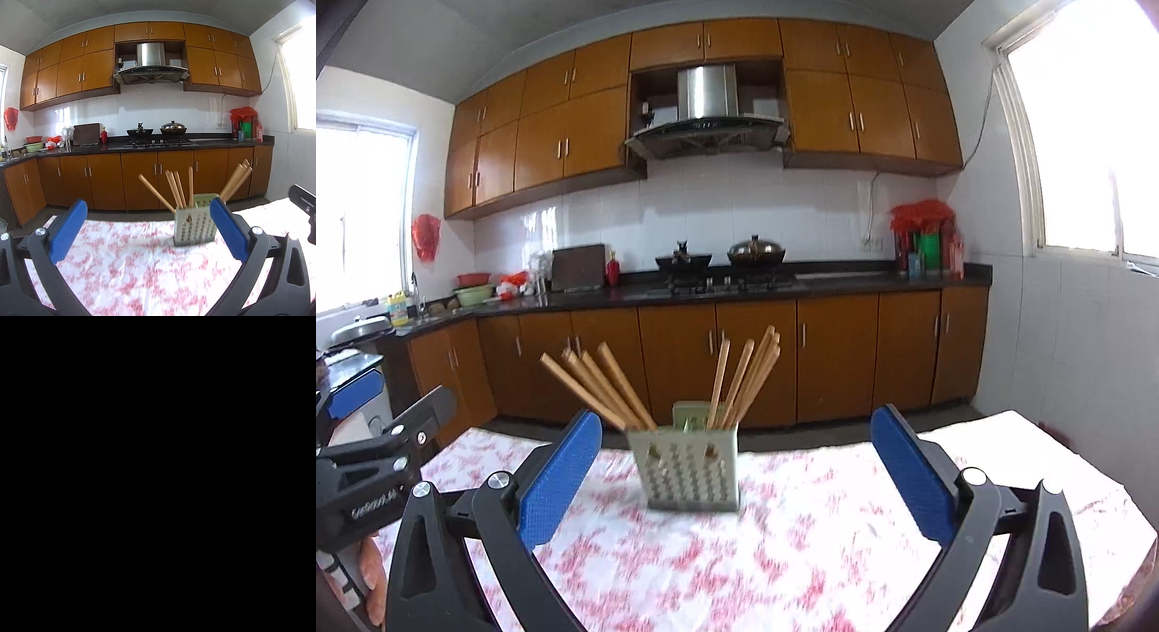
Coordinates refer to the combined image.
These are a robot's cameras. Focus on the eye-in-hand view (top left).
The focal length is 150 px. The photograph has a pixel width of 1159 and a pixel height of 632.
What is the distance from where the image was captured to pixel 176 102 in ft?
6.384

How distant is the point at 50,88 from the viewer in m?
1.452

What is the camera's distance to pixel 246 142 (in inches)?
62.55

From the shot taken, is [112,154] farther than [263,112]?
No

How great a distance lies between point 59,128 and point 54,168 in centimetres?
80.7

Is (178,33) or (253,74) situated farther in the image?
(253,74)

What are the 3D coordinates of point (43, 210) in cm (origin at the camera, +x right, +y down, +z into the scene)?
(-151.2, 70.3, 146.4)

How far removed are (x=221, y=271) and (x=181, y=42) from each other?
2157 millimetres

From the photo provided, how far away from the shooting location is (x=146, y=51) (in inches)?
58.71

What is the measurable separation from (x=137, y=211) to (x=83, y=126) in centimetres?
135.7

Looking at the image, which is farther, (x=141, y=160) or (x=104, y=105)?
(x=104, y=105)

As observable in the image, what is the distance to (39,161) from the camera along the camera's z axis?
143.1cm

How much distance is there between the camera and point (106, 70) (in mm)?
1470

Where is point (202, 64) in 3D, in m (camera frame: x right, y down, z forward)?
(0.554, -1.132, 1.511)

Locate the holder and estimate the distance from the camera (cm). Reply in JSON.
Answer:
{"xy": [195, 220], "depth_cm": 35.4}

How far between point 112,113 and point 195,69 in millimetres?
1238

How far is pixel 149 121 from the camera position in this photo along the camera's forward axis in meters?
1.972

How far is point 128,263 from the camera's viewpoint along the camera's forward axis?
314 millimetres
